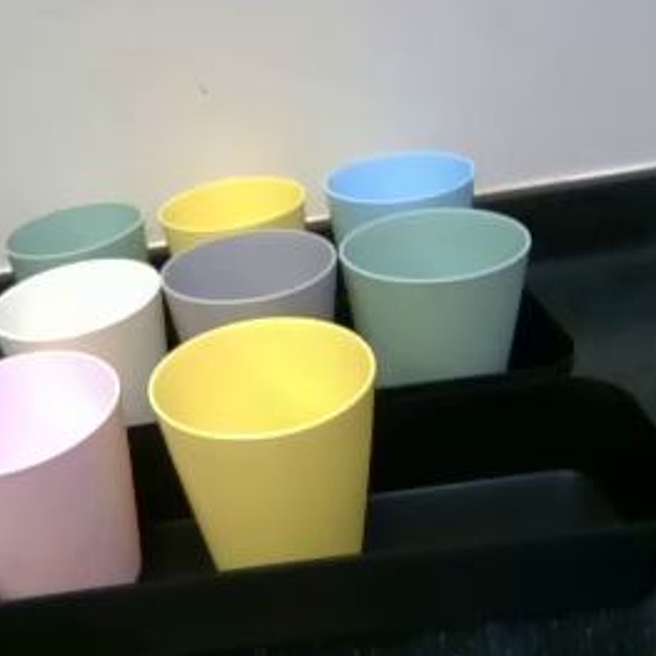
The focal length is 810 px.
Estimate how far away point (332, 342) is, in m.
0.280
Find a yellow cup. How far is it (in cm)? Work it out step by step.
Position in the image: (265, 382)
Edge pixels: (254, 319), (287, 559)
Size in pixels = √((287 - 254)² + (559 - 319)²) = 242 px
Real size ≈ 8.6 cm
Depth = focal length × real size / size in pixels = 810 × 8.6 / 242 = 28.8 cm
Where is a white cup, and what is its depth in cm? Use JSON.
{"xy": [81, 308], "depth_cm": 35.7}
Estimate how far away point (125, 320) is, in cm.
32.1
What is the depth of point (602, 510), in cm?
30.4
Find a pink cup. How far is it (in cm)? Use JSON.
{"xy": [38, 547], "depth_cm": 26.6}
